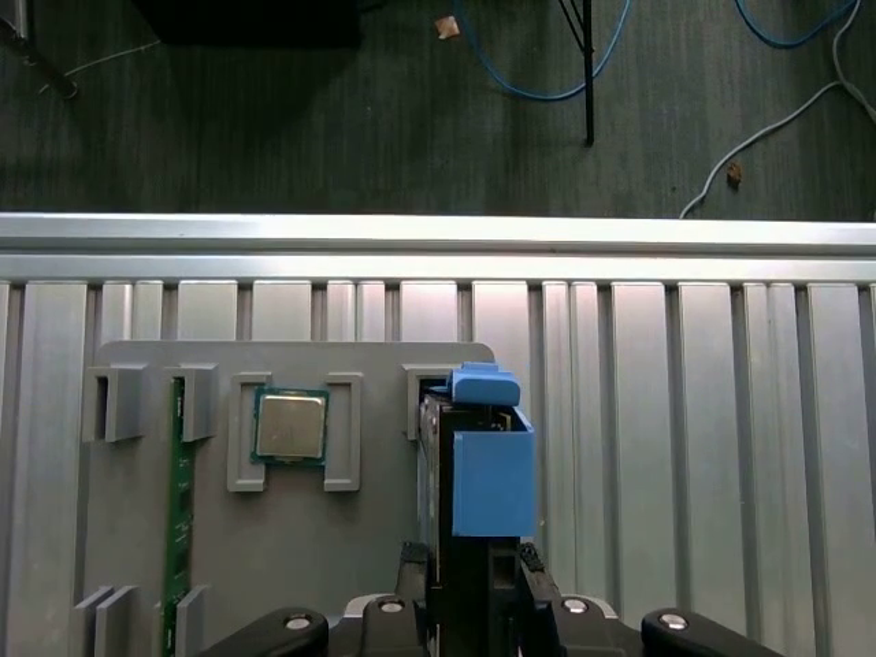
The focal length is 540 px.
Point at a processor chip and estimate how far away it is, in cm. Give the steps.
Pixel: (290, 416)
Opposite edges: (287, 462), (292, 391)
Size in pixels = √((292 - 287)² + (462 - 391)²) = 71 px
Real size ≈ 3.5 cm
Depth = focal length × real size / size in pixels = 540 × 3.5 / 71 = 26.6 cm
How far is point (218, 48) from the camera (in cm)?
110.9
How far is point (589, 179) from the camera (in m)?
1.159
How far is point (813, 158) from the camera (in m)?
1.212
